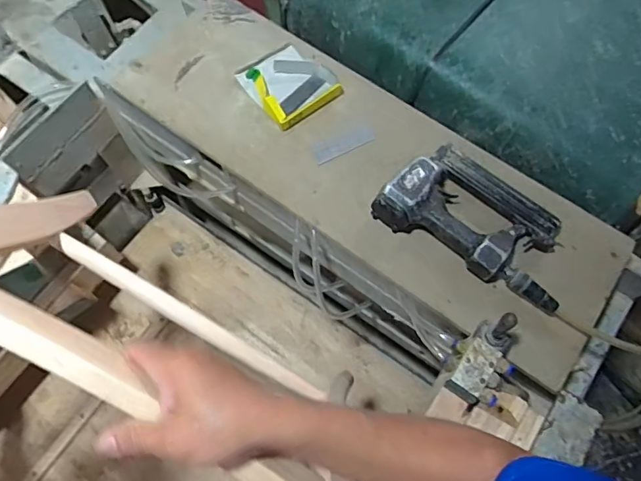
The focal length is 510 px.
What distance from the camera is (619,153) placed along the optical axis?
2.935 feet

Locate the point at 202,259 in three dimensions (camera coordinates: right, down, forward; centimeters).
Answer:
(-27.2, 4.3, 117.9)

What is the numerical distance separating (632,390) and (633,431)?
10.7 cm

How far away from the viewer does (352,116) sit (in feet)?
2.670

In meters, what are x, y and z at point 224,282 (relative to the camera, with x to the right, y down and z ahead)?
(-0.218, 0.095, 1.163)

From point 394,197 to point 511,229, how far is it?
7.00 inches

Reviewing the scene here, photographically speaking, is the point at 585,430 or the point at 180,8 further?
the point at 180,8

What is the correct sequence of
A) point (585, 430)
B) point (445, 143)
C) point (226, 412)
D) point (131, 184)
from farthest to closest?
point (131, 184) > point (445, 143) > point (585, 430) > point (226, 412)

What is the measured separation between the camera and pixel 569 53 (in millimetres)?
953

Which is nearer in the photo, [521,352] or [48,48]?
[521,352]

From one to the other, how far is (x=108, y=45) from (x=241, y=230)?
1.619 ft

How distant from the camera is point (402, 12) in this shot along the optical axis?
1.022m

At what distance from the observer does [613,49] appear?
3.166 ft

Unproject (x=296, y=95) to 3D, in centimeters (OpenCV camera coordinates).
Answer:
(-3.9, -23.3, 81.8)

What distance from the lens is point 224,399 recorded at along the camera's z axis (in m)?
0.385

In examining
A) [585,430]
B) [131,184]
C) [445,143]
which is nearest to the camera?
[585,430]

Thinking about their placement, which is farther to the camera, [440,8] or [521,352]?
[440,8]

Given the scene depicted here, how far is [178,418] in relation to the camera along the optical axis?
0.375 meters

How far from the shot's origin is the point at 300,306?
112.4 cm

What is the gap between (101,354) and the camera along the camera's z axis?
16.39 inches

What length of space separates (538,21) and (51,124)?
0.921 metres

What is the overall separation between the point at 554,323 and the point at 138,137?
0.761 metres

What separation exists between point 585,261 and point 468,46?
1.596 ft
